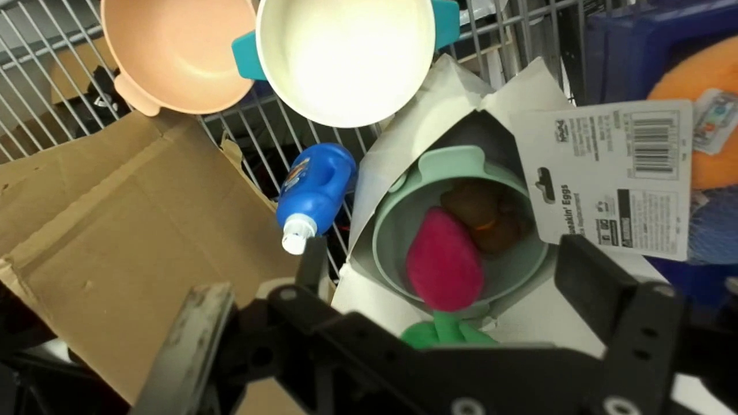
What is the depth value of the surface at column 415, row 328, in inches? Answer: 13 inches
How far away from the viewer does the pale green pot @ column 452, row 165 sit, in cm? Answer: 26 centimetres
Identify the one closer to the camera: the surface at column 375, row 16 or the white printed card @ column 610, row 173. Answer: the white printed card @ column 610, row 173
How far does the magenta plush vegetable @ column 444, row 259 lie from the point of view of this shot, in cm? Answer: 29 centimetres
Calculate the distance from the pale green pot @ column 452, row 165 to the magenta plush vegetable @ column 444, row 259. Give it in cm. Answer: 7 centimetres
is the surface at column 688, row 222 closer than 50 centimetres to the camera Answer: yes
